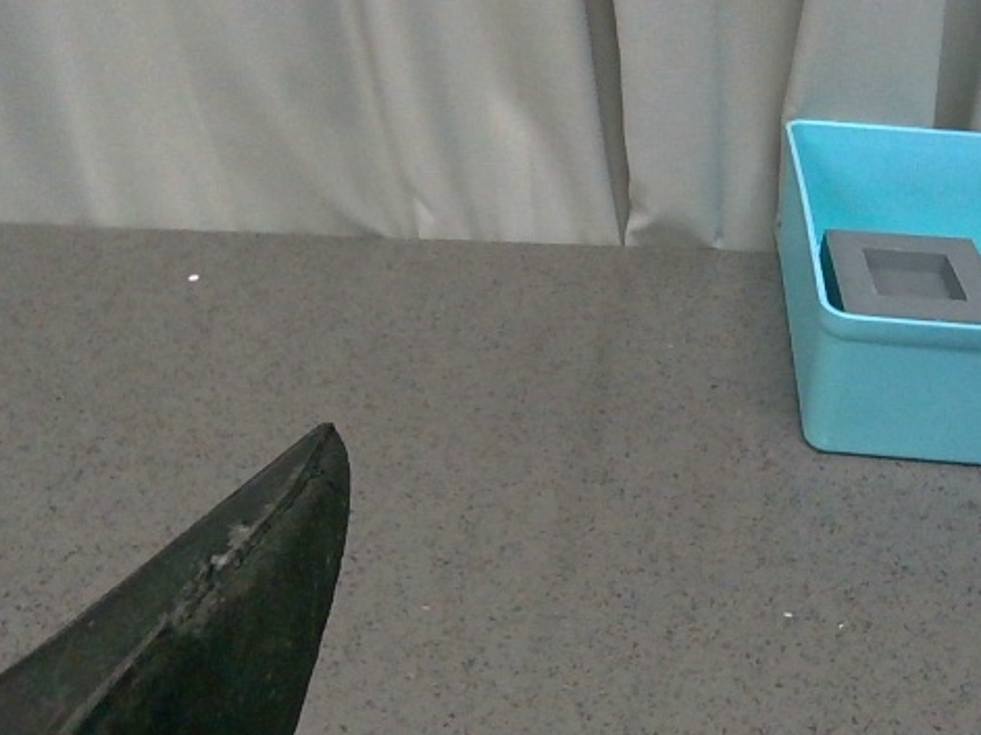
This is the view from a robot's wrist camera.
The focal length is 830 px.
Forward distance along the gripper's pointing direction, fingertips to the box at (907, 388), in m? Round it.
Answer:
~0.27 meters
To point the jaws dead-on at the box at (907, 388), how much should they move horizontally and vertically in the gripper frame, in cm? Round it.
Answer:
15 centimeters to the right, then 19 centimeters down
